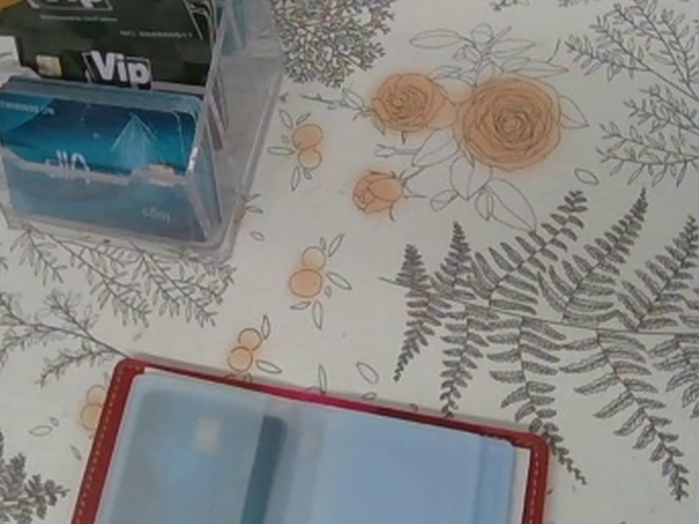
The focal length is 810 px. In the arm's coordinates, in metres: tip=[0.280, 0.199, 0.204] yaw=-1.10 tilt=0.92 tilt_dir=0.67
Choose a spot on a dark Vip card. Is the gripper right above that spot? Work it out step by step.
Dark Vip card: pixel (121, 31)
Spot straight below the gripper: (475, 512)
Gap right in the picture: about -0.113 m
Gap up in the picture: about 0.168 m
Picture right, in the arm's axes = (cos(yaw), sin(yaw)) = (cos(-1.10), sin(-1.10)) = (0.454, -0.891)
Picture up, in the arm's axes = (-sin(yaw), cos(yaw)) = (0.891, 0.454)
Move = gap right * picture right + gap up * picture up = -0.113 * (0.454, -0.891) + 0.168 * (0.891, 0.454) = (0.098, 0.177) m
New position = tip + move = (0.280, 0.199) + (0.098, 0.177) = (0.378, 0.376) m
Distance to move = sqrt(0.098^2 + 0.177^2) = 0.202 m
Lined up (within 0.02 m)? 0.202 >= 0.02, so no
